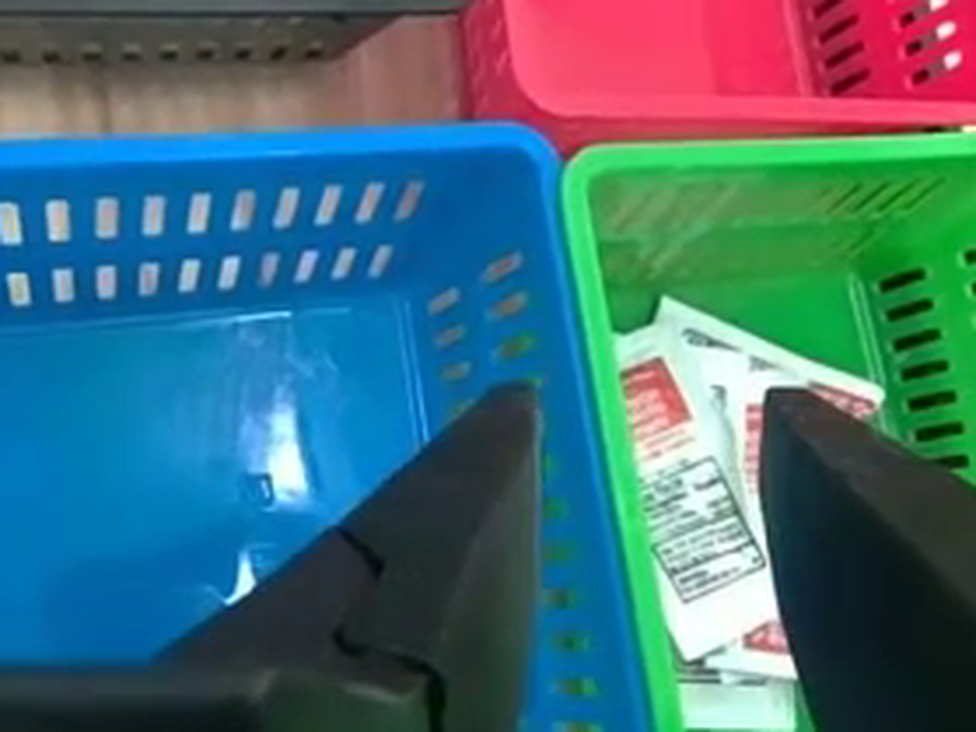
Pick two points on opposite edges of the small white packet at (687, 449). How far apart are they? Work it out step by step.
Actual span ≈ 6.3 cm
Edge pixels: (662, 329), (727, 641)
Span in the image = sqrt((727 - 662)^2 + (641 - 329)^2) = 319 px
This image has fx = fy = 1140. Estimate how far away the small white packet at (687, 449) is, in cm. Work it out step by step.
Depth = focal length * actual span / span in the image = 1140 * 6.3 / 319 = 22.5 cm
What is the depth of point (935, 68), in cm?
25.1
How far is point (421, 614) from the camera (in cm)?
6.4
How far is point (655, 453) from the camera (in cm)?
22.7
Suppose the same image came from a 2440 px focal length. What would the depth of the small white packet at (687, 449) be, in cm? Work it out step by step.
Depth = focal length * actual span / span in the image = 2440 * 6.3 / 319 = 48.2 cm
